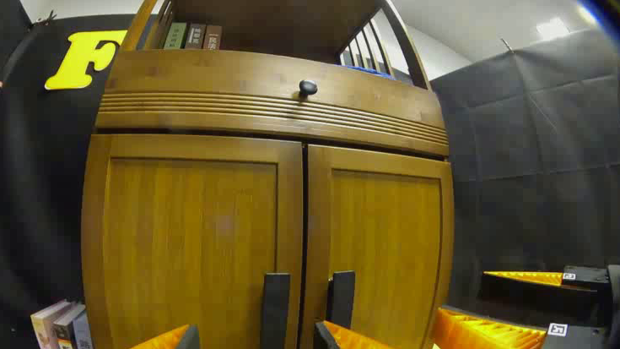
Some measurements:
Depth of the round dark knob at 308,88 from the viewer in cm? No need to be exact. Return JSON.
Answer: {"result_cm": 36}
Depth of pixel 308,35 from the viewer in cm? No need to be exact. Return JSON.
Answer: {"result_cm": 79}
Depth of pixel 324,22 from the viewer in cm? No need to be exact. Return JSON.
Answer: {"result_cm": 73}
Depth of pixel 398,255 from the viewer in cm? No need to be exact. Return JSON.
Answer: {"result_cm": 36}
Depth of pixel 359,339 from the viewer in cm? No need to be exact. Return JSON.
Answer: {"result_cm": 12}
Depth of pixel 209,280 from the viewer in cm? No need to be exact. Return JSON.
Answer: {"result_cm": 27}
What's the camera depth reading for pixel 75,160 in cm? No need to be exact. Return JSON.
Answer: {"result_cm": 55}
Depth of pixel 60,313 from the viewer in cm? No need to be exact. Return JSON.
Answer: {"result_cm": 29}
